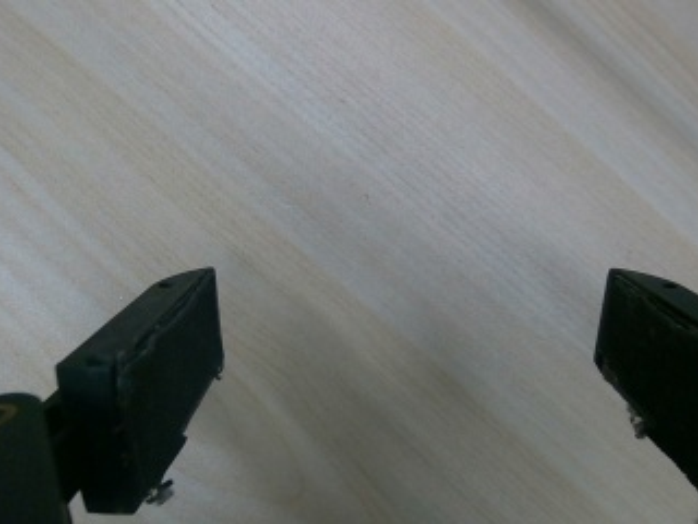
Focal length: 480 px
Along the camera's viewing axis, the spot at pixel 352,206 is 13 centimetres out.
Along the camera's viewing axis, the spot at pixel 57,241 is 12 centimetres out.
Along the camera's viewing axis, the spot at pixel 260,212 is 13 centimetres out.
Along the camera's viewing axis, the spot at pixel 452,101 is 14 centimetres out.
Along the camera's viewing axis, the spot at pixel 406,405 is 13 centimetres out.
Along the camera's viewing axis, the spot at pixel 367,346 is 13 centimetres out.
